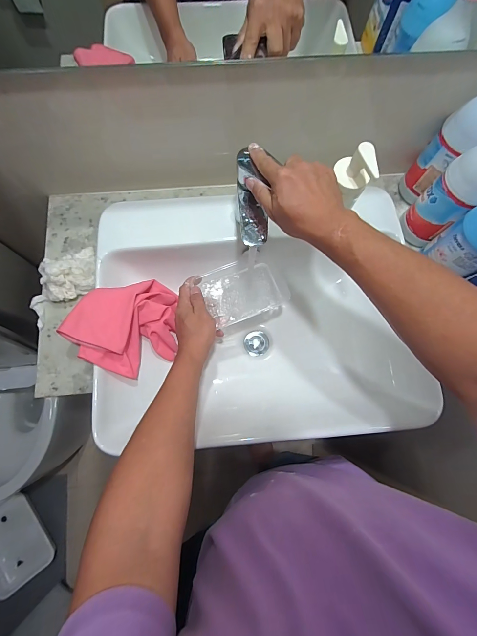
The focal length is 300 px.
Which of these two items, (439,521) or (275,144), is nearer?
(439,521)

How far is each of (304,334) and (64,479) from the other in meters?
1.164

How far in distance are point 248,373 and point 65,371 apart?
1.096 ft

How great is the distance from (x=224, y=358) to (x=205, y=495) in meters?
0.847

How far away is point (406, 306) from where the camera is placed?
321 mm

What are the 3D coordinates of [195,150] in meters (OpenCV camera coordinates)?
(-0.087, -0.341, 0.615)

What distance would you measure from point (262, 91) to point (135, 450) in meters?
0.618

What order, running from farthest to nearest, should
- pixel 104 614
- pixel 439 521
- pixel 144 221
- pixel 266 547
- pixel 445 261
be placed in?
pixel 144 221, pixel 445 261, pixel 266 547, pixel 439 521, pixel 104 614

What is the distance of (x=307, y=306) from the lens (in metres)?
0.640

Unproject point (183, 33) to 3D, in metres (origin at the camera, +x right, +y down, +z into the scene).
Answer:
(-0.119, -0.617, 0.657)

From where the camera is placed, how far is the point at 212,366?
2.007 feet

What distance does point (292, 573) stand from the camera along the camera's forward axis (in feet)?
0.840

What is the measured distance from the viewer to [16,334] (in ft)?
2.571

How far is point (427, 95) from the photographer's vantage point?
0.527 meters

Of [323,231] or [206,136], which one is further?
[206,136]

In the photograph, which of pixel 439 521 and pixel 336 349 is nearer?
pixel 439 521

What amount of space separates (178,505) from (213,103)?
64.7 centimetres

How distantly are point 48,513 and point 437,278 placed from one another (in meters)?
1.486

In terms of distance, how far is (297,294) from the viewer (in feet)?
2.117

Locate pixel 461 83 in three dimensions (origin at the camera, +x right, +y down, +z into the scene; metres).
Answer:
(0.362, -0.382, 0.491)

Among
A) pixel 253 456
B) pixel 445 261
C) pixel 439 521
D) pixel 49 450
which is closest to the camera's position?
pixel 439 521

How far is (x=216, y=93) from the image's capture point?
550 millimetres

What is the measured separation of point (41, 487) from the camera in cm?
116.6
